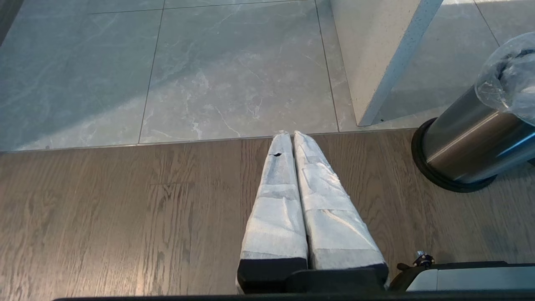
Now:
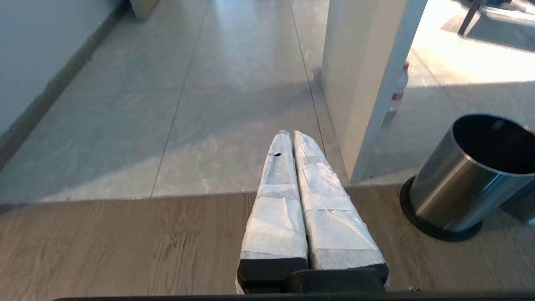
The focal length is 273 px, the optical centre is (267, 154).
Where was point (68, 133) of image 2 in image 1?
[34, 68]
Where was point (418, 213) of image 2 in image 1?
[429, 161]
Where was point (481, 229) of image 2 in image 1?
[495, 179]
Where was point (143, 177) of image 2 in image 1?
[127, 121]
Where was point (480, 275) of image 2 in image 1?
[486, 226]
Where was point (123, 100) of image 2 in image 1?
[93, 25]
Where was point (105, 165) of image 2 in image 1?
[83, 107]
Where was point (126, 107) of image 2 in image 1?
[98, 34]
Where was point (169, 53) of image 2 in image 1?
out of view
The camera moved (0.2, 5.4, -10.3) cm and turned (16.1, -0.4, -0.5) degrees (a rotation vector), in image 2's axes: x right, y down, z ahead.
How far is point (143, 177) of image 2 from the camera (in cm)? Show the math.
In image 1: (127, 121)
Lens distortion: small
With the camera's turn undone = (127, 121) rotated by (-16.1, 0.4, 0.5) degrees = (129, 197)
Disparity in y = 197 - 177 = 20 px
Pixels from centre = 197 - 154 = 43 px
Depth = (focal length * move down - pixels from centre * move ahead) / disparity = (273 * 5.4 - 43 * (-10.3)) / 20 = (1474.2 - (-442.9)) / 20 = 1917.1 / 20 = 95.9 cm
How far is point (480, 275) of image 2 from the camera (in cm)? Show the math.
In image 1: (486, 226)
Lens distortion: small
With the camera's turn undone = (486, 226) rotated by (-16.1, 0.4, 0.5) degrees = (517, 320)
Disparity in y = 320 - 275 = 45 px
Pixels from centre = 320 - 154 = 166 px
Depth = (focal length * move down - pixels from centre * move ahead) / disparity = (273 * 5.4 - 166 * (-10.3)) / 45 = (1474.2 - (-1709.8)) / 45 = 3184 / 45 = 70.8 cm
